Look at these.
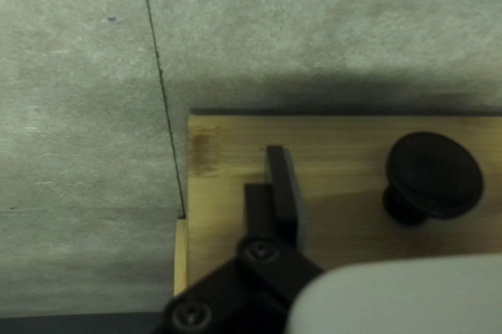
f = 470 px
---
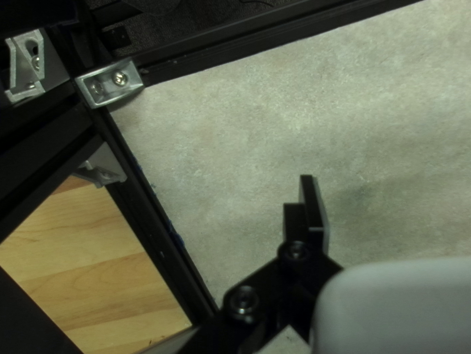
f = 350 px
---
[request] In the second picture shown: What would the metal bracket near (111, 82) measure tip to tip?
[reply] 0.035m
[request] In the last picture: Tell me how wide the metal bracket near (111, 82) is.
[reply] 0.021m
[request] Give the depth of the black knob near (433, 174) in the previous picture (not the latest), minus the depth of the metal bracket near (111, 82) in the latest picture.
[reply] -0.059m
